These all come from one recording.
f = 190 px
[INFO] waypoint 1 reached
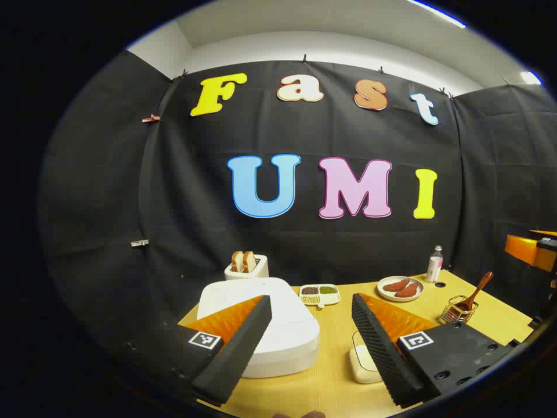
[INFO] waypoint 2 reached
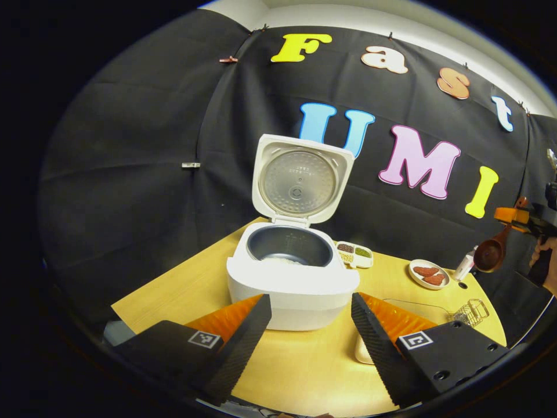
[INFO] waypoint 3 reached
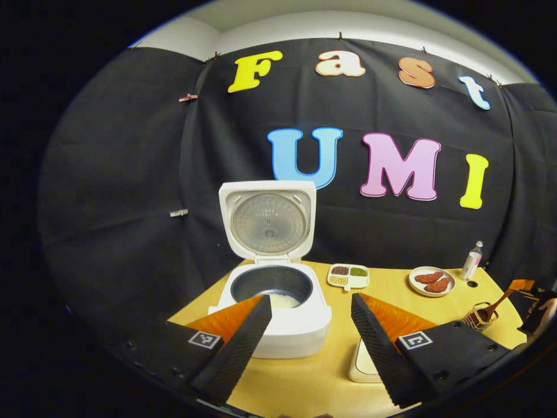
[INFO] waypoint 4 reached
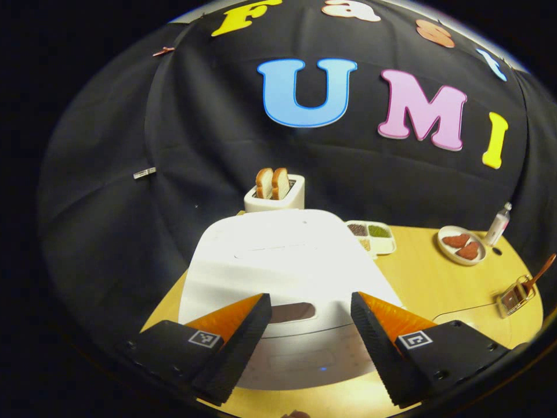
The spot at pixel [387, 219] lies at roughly 647mm from the camera.
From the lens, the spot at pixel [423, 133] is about 444mm away.
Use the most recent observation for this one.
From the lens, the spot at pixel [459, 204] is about 511mm away.
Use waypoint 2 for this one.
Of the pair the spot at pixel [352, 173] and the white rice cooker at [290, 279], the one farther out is the spot at pixel [352, 173].
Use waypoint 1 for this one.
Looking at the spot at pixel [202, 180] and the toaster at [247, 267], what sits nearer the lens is the toaster at [247, 267].
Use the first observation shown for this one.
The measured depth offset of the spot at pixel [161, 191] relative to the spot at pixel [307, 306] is 237mm.
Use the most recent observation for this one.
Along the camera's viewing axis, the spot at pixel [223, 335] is 81mm out.
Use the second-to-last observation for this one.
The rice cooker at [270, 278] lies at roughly 520mm from the camera.
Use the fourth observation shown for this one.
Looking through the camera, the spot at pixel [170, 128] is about 618mm away.
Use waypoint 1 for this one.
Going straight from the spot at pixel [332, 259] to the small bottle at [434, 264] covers 502mm.
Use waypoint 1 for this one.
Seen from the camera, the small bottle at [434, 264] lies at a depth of 568mm.
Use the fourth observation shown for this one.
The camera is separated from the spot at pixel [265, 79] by 501mm.
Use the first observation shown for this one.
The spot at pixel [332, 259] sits 828mm from the camera.
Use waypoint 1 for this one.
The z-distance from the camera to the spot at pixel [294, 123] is 798mm.
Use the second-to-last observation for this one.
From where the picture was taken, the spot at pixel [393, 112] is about 580mm away.
